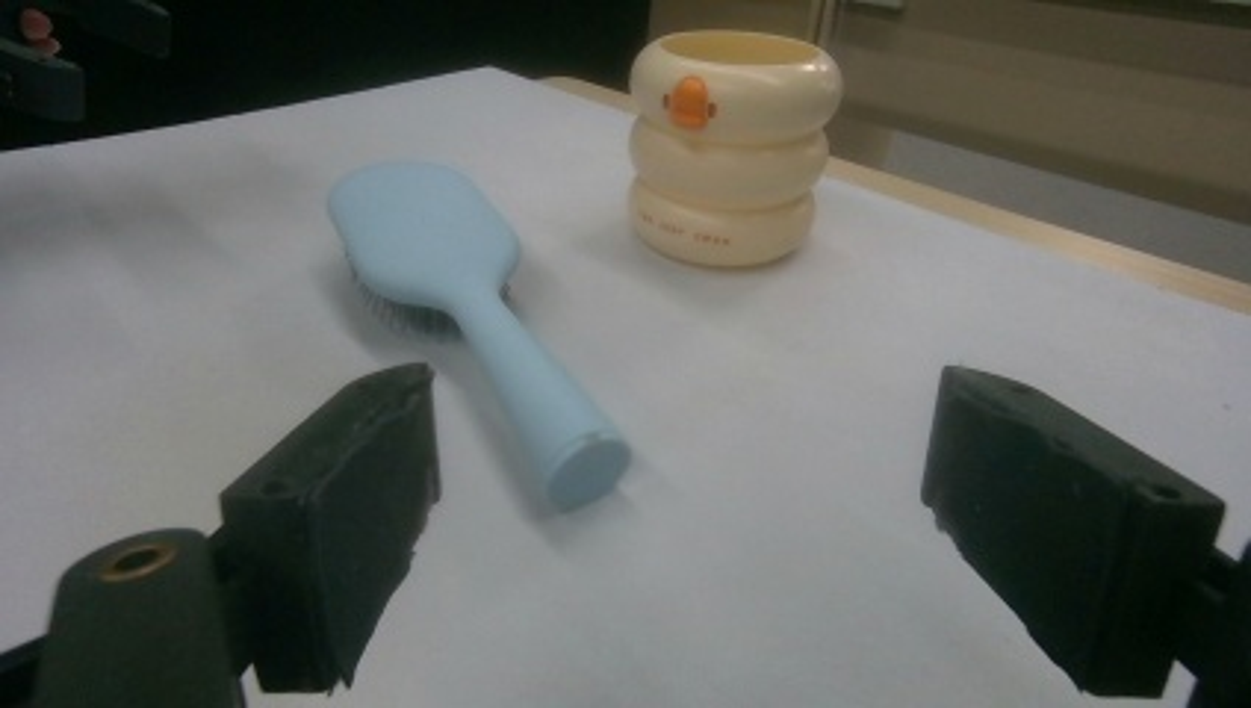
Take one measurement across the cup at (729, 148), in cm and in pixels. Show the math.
Physical size ≈ 9.9 cm
Opposite edges: (629, 148), (827, 148)
Size in the image = 827 − 629 = 198 px
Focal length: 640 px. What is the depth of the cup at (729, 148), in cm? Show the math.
Depth = focal length × physical size ÷ size in the image = 640 × 9.9 ÷ 198 = 32.0 cm
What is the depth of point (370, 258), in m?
0.270
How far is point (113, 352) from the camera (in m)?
0.268
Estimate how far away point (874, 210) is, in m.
0.414
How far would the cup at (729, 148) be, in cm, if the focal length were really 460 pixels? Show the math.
Depth = focal length × physical size ÷ size in the image = 460 × 9.9 ÷ 198 = 23.0 cm
